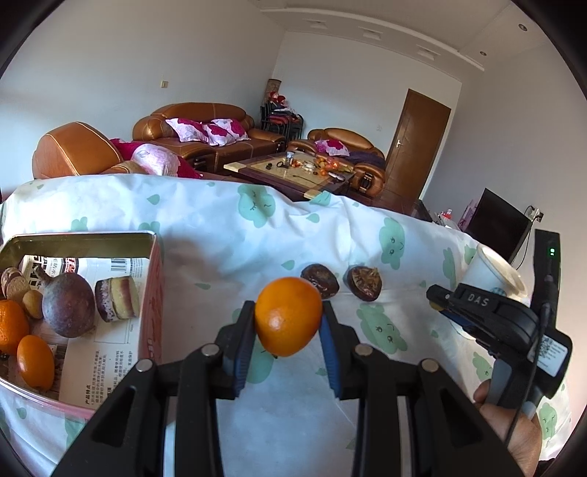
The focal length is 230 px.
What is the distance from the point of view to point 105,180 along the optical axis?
0.616 feet

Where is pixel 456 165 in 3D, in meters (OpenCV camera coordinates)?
(2.575, -1.295, 2.497)

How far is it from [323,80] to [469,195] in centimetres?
324.0

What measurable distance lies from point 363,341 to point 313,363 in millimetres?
53

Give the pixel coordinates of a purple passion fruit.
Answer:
[68, 304]

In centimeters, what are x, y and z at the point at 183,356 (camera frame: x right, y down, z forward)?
(-7.3, 7.5, 13.4)

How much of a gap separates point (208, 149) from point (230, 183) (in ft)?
6.58

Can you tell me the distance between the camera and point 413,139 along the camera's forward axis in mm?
3319

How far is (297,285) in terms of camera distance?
11.1cm

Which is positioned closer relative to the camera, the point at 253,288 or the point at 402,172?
the point at 253,288

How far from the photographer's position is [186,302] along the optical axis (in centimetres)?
17.2

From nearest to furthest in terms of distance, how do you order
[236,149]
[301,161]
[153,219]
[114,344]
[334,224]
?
[114,344], [153,219], [334,224], [301,161], [236,149]

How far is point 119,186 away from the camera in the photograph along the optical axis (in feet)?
0.62

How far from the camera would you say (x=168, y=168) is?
1.05 m

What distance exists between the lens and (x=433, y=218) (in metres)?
2.88

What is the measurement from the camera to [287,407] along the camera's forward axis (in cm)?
12.5

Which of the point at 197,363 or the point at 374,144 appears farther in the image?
the point at 374,144

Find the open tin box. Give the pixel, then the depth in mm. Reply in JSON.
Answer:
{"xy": [150, 293], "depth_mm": 127}

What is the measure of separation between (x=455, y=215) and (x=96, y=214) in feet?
10.67
